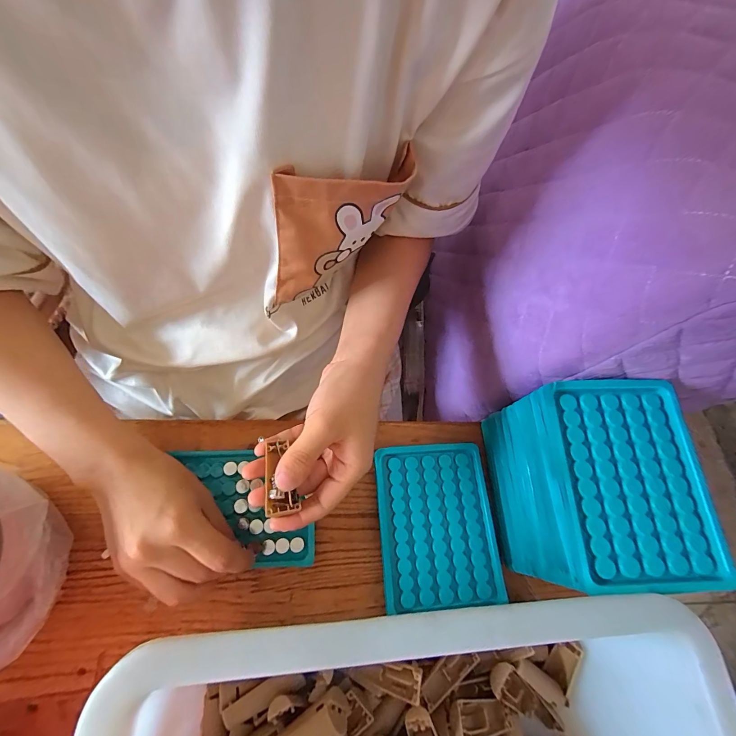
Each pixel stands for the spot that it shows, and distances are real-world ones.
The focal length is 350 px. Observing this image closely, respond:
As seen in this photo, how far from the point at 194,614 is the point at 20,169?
30.8cm

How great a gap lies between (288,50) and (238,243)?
11.0 cm

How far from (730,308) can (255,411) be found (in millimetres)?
342

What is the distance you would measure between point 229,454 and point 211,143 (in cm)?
23.5

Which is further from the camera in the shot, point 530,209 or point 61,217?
point 530,209

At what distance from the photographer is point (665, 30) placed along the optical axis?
0.769 ft

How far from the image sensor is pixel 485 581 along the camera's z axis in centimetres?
28.4

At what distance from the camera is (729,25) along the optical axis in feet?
0.706

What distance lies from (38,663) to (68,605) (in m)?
0.035

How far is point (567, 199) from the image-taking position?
26.2 centimetres

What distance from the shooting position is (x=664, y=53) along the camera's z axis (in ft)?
0.753

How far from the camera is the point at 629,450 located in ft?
0.777

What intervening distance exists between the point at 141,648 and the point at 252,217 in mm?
234

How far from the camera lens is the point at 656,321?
203 millimetres

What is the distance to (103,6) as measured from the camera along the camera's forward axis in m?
0.142

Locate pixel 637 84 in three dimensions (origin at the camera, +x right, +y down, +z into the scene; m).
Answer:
(0.179, -0.188, 0.233)

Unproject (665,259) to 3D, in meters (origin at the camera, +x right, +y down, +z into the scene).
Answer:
(0.161, -0.059, 0.190)

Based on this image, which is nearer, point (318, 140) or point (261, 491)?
point (318, 140)

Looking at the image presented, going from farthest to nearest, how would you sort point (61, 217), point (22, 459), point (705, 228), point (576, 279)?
point (22, 459)
point (576, 279)
point (61, 217)
point (705, 228)

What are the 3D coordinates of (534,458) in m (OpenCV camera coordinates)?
(0.124, 0.067, 0.262)

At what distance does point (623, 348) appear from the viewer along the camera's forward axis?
22.8cm

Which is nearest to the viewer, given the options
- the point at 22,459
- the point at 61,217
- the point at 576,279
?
the point at 61,217

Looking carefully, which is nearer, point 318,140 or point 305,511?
point 318,140
